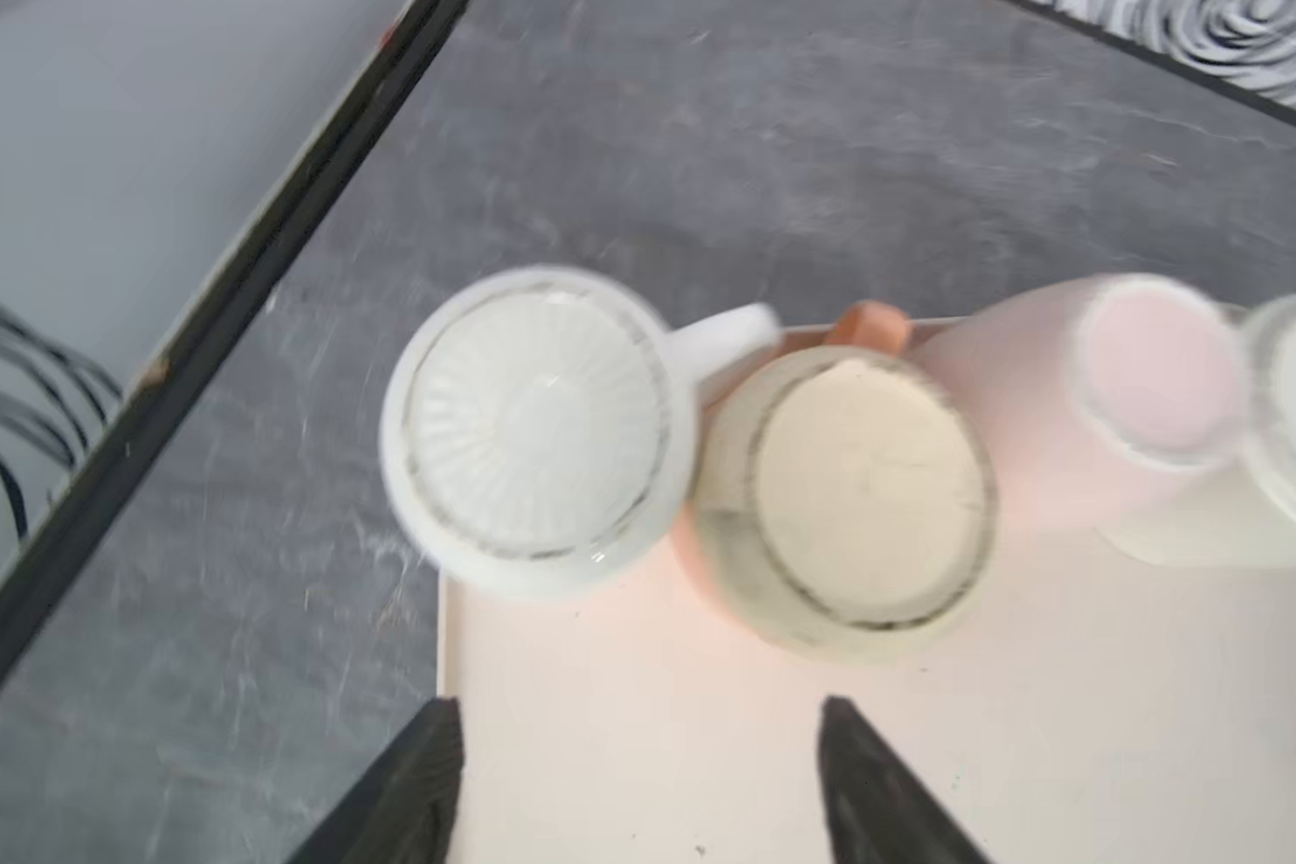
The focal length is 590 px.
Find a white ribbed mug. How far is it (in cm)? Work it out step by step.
Pixel: (532, 438)
Opposite edges: (537, 595), (598, 275)
Apparent size = sqrt((598 - 537)**2 + (595 - 275)**2) = 326 px
Physical size ~ 8.8 cm
Depth = focal length * physical size / apparent size = 590 * 8.8 / 326 = 15.9 cm
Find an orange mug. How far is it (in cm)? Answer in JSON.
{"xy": [841, 510], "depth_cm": 15.8}
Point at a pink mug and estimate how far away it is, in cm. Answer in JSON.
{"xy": [1150, 383], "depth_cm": 15.9}
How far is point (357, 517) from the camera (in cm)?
24.4
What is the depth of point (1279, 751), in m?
0.23
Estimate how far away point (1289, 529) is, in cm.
18.0
